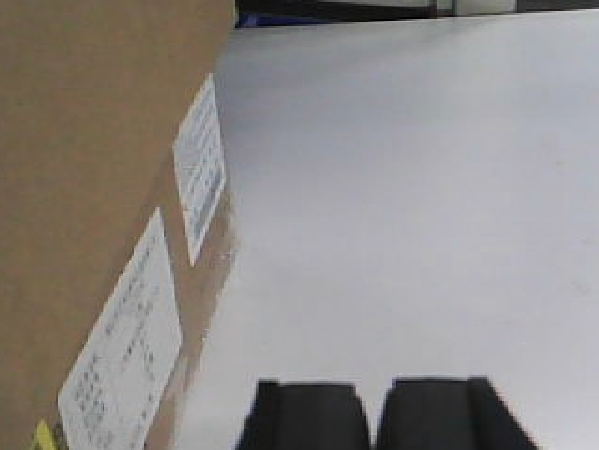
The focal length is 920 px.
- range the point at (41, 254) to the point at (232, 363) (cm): 18.9
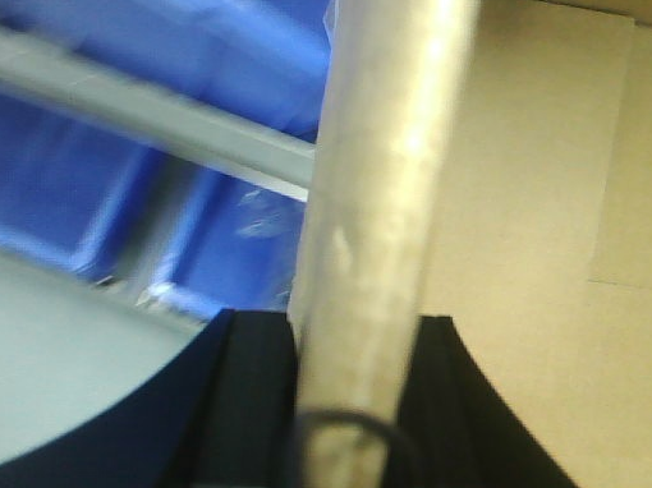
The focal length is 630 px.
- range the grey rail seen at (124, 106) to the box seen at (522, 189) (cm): 34.8
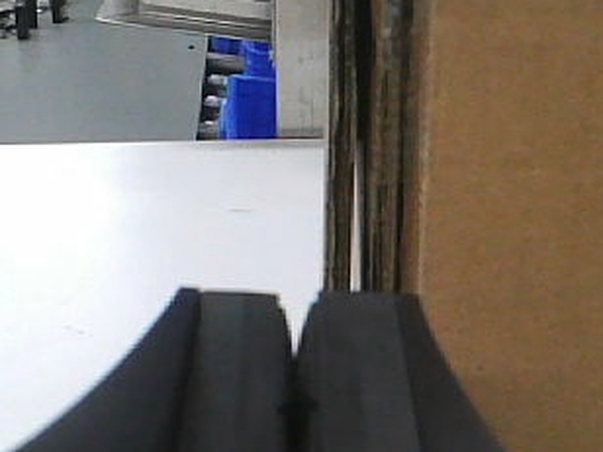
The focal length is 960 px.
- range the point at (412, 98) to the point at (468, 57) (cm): 1.3
